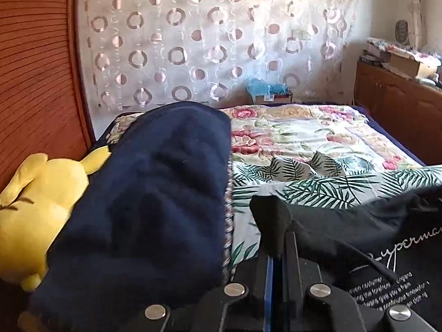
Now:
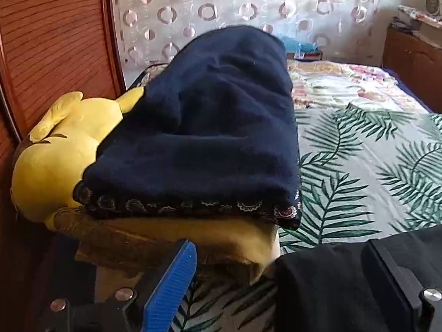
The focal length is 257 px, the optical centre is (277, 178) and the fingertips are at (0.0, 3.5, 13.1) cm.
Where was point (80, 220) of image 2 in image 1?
[39, 331]
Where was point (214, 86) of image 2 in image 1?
[142, 199]
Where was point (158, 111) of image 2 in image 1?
[85, 236]
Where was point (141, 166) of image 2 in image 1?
[76, 299]
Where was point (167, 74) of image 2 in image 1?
[97, 189]
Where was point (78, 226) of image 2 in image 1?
out of view
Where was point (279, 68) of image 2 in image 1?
[214, 161]
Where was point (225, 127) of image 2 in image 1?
[150, 249]
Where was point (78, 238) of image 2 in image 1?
out of view
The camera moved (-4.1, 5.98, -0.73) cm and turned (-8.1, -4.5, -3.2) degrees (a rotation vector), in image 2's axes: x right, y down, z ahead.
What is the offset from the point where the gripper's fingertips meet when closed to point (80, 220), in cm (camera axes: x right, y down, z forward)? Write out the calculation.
Match in image 1: (39, 331)
Lens distortion: too large to triangulate
Estimated depth: about 14.0 cm
Right of the camera: about -13.9 cm
Down from the camera: about 2.9 cm
From the fingertips = (right, down, depth) - fingertips = (-13.9, 2.9, 14.0) - (0.0, 3.5, 13.1) = (-13.9, -0.6, 0.9) cm
Between the fingers? no
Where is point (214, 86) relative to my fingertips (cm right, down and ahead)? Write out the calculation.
Match in image 1: (142, 199)
Lens distortion: too large to triangulate
Estimated depth: about 19.8 cm
Right of the camera: about -5.2 cm
Down from the camera: about -7.7 cm
From the fingertips = (right, down, depth) - fingertips = (-5.2, -7.7, 19.8) - (0.0, 3.5, 13.1) = (-5.2, -11.2, 6.7) cm
Between the fingers? no
